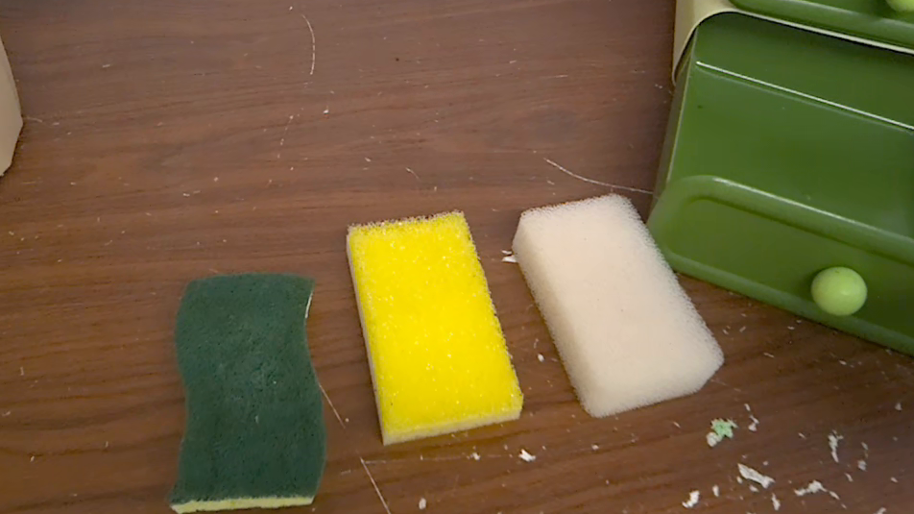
**If I push the drawer seen at (x=843, y=158) from its right side, will it move away from the centre or toward the centre of the photo?**
toward the centre

**To centre the drawer seen at (x=843, y=158) in view, should the wrist camera pan right or left?**
right

